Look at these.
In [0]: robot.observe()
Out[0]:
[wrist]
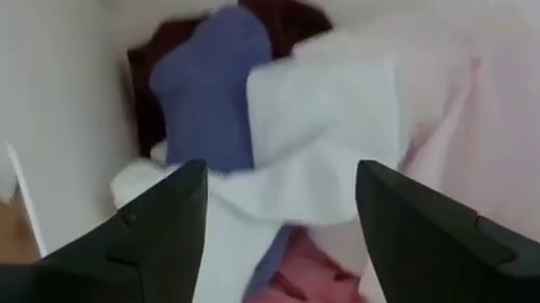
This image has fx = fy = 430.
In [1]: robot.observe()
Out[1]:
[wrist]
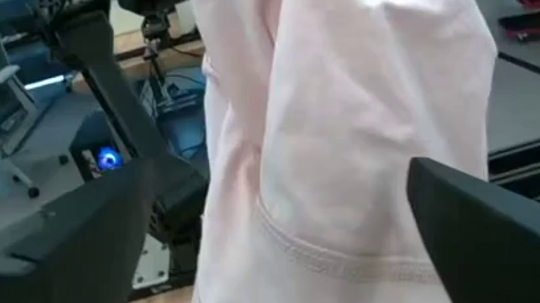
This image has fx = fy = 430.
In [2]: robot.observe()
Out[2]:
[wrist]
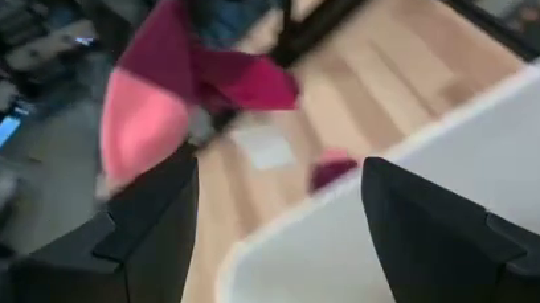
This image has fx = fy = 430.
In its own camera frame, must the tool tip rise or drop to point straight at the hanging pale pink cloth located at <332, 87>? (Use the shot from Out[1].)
Up.
